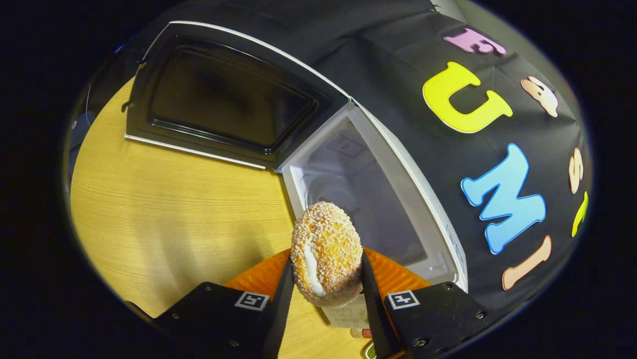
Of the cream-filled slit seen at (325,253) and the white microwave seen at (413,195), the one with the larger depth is the white microwave.
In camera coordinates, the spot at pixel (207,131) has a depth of 259 mm.
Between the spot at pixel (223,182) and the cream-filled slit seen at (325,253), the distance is 259 mm.
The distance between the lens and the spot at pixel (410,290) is 65 mm.
